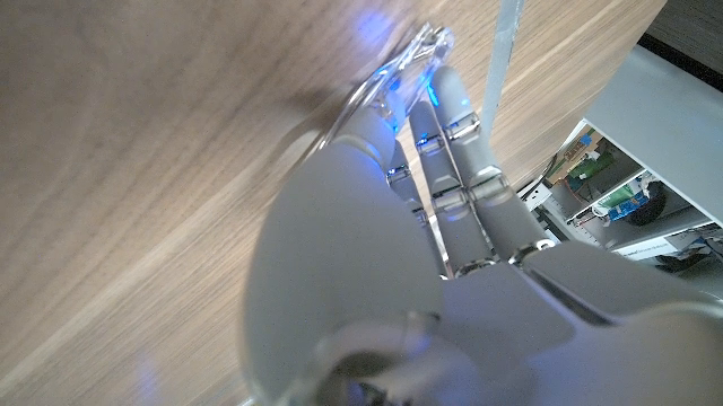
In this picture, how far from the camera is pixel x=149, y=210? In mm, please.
99
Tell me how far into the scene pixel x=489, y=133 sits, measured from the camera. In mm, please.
204
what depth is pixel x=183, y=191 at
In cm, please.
10.0
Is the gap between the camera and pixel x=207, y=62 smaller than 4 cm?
Nope.
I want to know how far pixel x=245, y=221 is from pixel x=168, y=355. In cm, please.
14.3
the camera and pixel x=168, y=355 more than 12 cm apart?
Yep.
